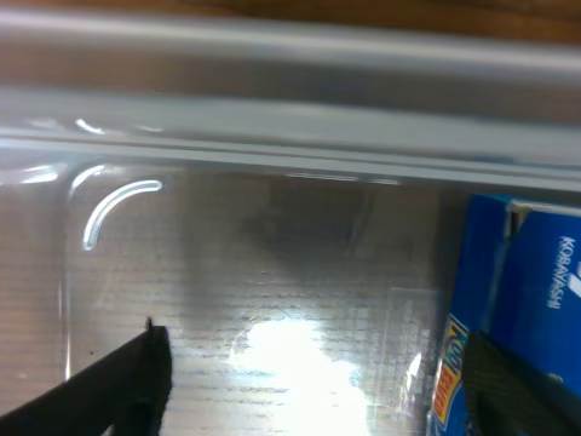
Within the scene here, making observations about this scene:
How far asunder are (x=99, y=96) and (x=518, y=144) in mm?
131

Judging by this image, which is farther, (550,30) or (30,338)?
(30,338)

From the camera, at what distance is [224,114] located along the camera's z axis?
0.12 metres

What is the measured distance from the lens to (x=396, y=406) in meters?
0.13

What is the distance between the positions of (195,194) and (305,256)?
0.04 metres

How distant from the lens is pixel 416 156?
0.12 meters

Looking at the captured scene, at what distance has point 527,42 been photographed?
11.3 centimetres

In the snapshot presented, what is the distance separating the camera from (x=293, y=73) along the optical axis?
12.0 cm

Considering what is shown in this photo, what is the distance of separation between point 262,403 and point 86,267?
74mm

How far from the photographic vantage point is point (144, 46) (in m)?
0.12

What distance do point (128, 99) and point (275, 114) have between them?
4.6 centimetres

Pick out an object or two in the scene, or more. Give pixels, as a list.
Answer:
- blue box (562, 302)

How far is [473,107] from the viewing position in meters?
0.12

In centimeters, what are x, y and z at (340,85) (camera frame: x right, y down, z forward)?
(1.5, -4.1, 11.9)

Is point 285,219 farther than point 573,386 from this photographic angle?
Yes

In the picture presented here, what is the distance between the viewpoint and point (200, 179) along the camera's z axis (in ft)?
0.41

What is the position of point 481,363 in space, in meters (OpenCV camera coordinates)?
(0.041, 0.031, 0.081)

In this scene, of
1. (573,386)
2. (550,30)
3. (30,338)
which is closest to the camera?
(573,386)
